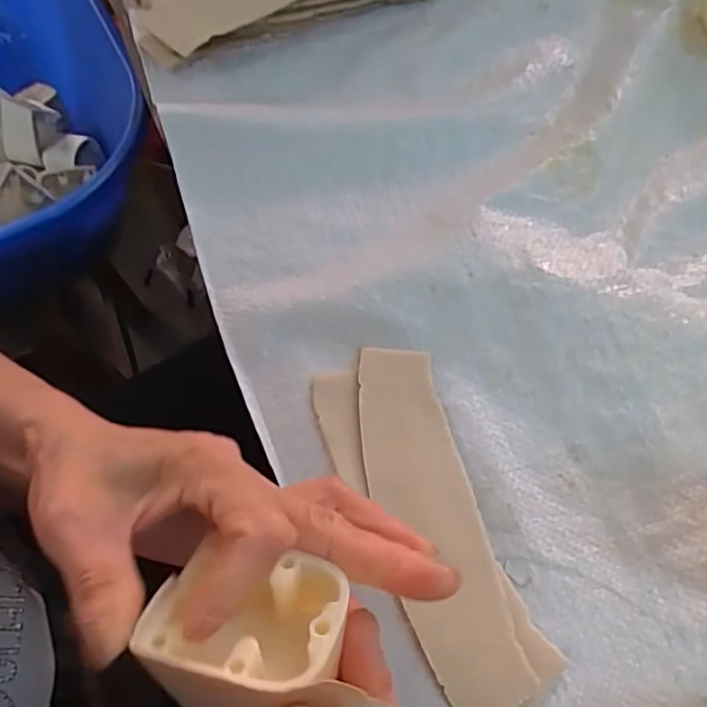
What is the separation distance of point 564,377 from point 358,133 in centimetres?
19.1

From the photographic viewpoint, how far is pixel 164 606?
18.1 centimetres

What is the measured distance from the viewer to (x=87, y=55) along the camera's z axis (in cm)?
81.6

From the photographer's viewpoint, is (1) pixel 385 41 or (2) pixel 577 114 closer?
(2) pixel 577 114

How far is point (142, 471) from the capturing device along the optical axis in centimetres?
20.2

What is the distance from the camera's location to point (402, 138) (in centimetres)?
39.6

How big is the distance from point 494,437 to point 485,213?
13.0 cm

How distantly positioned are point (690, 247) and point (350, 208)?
193mm

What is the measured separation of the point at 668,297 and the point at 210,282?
249 mm

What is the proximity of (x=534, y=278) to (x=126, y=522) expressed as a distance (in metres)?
0.239

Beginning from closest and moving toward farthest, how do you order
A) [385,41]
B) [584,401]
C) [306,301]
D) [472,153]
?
[584,401], [306,301], [472,153], [385,41]

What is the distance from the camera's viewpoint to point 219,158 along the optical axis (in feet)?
1.274

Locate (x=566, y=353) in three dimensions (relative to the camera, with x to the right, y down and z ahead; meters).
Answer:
(0.110, 0.003, 0.320)

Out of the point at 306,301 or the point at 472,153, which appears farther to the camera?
the point at 472,153

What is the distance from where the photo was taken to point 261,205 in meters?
0.381

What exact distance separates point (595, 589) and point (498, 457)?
0.077m

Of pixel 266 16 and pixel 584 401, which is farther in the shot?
pixel 266 16

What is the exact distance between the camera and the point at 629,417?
0.306 meters

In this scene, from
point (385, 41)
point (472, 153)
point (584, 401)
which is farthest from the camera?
point (385, 41)

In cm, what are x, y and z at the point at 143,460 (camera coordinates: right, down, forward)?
(-7.1, 3.7, 20.4)

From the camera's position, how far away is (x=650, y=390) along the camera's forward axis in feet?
1.016

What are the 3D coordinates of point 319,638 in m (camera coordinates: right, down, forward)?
(-0.010, 0.087, 0.174)

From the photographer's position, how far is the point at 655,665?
0.844 ft
